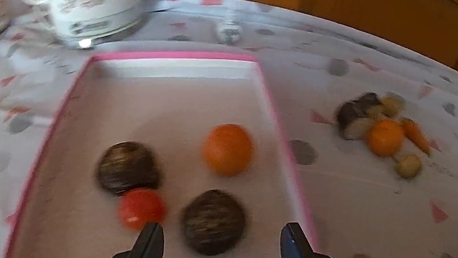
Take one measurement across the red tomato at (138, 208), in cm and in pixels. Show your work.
Physical span ≈ 3.1 cm
Edges: (118, 216), (164, 200)
Span in pixels = √((164 − 118)² + (216 − 200)²) = 49 px
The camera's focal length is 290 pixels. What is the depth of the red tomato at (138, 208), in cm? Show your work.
Distance = focal length × physical span ÷ span in pixels = 290 × 3.1 ÷ 49 = 18.3 cm
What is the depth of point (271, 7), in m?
0.435
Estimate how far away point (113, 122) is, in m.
0.250
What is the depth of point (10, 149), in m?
0.220
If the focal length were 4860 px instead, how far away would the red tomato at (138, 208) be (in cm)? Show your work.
Distance = focal length × physical span ÷ span in pixels = 4860 × 3.1 ÷ 49 = 307.5 cm
